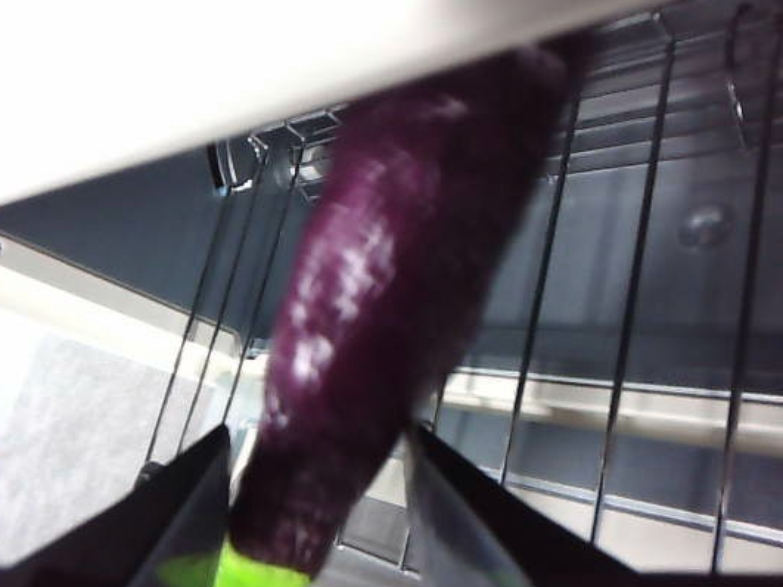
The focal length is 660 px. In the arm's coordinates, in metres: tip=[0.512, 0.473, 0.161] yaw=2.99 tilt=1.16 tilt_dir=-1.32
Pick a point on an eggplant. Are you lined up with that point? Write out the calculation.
Eggplant: at (437, 158)
Spot straight below the gripper: (583, 572)
Gap right in the image ≈ 0.054 m, ignoring height (the point only appears left of the landing spot because of the viewpoint)
Gap up in the image ≈ 0.009 m
Image right, in the arm's axes = (cos(yaw), sin(yaw)) = (cos(2.99), sin(2.99)) = (-0.989, 0.151)
Image up, in the arm's axes = (-sin(yaw), cos(yaw)) = (-0.151, -0.989)
Move = gap right × image right + gap up × image up = 0.054 × (-0.989, 0.151) + 0.009 × (-0.151, -0.989) = (-0.055, -0.001) m
Target = tip + move = (0.512, 0.473) + (-0.055, -0.001) = (0.457, 0.472) m
Distance to move = √((-0.055)² + (-0.001)²) = 0.055 m
Lined up (within 0.02 m)? 0.055 ≥ 0.02, so no
